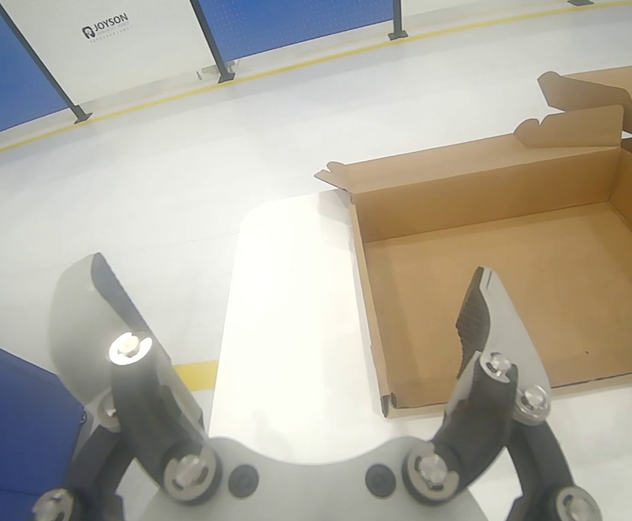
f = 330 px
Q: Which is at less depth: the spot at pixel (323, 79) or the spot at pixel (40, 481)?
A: The spot at pixel (40, 481)
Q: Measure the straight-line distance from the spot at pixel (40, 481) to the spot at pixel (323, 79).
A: ~266.4 centimetres
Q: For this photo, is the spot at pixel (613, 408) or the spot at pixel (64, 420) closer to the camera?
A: The spot at pixel (613, 408)
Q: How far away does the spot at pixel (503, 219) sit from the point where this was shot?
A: ~38.8 centimetres
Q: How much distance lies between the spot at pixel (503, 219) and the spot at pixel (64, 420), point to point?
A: ~131.9 centimetres
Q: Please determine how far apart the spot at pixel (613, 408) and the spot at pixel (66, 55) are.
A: ~381.3 centimetres
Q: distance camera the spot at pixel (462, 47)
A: ~229.8 centimetres
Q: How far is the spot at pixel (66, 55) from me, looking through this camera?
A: ~259.2 centimetres
